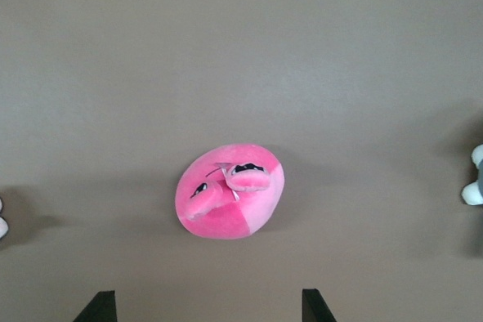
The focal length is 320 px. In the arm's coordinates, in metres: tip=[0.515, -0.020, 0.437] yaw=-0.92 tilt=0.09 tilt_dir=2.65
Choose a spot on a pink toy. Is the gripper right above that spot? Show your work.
Pink toy: at (230, 190)
Spot straight below the gripper: (237, 192)
Error right in the image ~ -0.010 m
Error up in the image ~ 0.002 m
Image right, in the arm's axes = (cos(yaw), sin(yaw)) = (cos(-0.92), sin(-0.92)) = (0.606, -0.796)
Image up, in the arm's axes = (-sin(yaw), cos(yaw)) = (0.796, 0.606)
Move = error right * image right + error up * image up = -0.010 * (0.606, -0.796) + 0.002 * (0.796, 0.606) = (-0.004, 0.009) m
Goal = tip + move = (0.515, -0.020) + (-0.004, 0.009) = (0.511, -0.011) m
Distance to move = sqrt((-0.004)**2 + 0.009**2) = 0.010 m
Lined up (within 0.02 m)? 0.010 < 0.02, so yes
